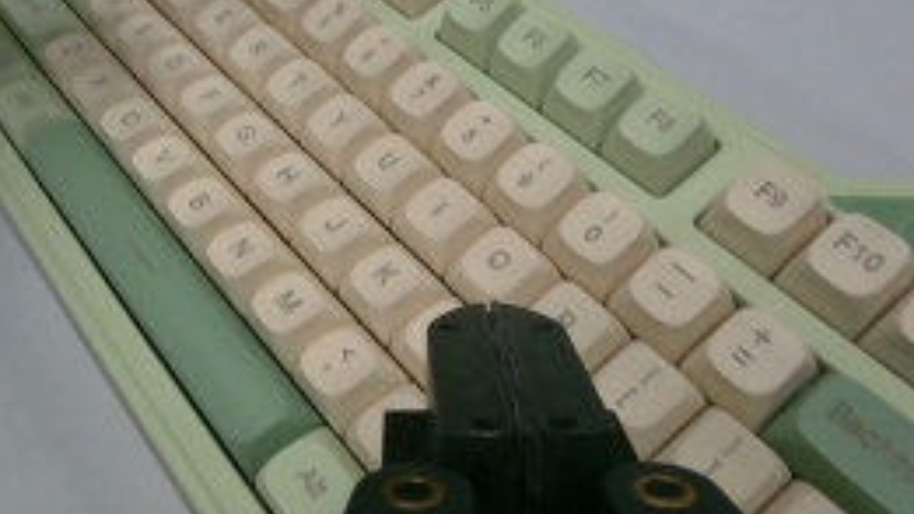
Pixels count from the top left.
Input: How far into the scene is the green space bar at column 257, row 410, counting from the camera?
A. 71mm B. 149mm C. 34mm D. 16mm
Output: B. 149mm
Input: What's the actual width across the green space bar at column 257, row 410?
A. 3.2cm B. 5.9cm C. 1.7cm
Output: C. 1.7cm
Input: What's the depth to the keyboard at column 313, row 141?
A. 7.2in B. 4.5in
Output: A. 7.2in
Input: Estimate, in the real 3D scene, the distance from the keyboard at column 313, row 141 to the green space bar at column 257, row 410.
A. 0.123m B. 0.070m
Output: B. 0.070m
